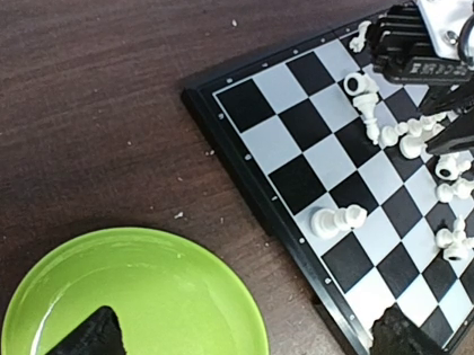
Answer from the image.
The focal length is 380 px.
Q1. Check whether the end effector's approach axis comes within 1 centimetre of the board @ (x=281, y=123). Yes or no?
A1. no

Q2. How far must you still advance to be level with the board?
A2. 17.6 centimetres

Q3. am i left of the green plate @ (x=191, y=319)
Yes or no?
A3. no

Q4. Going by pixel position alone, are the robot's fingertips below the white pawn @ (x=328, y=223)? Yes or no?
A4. yes

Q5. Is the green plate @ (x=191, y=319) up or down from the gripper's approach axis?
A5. down

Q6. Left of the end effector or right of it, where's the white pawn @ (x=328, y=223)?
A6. right

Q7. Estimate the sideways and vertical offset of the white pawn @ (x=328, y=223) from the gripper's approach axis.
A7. right: 5.0 centimetres, down: 5.9 centimetres

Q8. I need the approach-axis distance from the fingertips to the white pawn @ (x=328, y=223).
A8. 12.3 centimetres

